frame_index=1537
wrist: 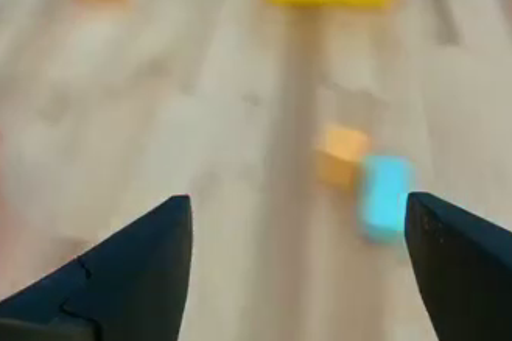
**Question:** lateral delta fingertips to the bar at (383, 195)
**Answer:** right by 7.5 cm

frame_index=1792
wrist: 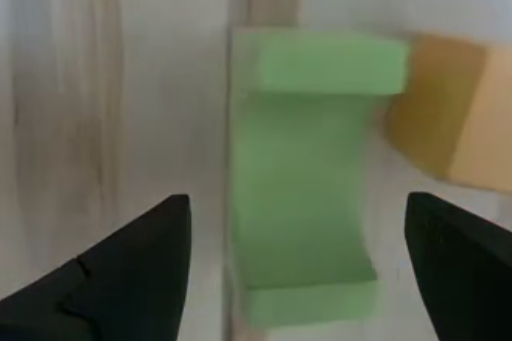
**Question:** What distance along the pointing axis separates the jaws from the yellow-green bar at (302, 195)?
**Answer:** ~0.8 cm

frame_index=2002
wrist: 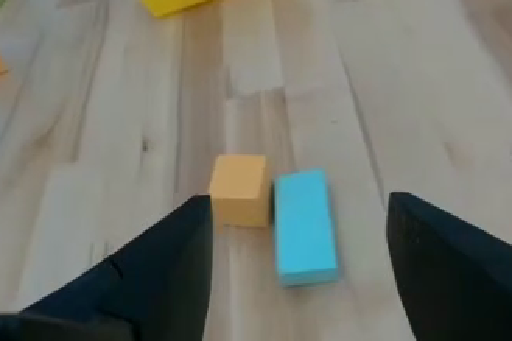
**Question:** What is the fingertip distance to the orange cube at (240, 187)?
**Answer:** ~16.3 cm

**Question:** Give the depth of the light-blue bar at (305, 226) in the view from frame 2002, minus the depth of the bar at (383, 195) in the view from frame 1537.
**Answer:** -6.7 cm

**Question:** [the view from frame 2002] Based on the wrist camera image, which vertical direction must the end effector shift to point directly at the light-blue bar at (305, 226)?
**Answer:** down

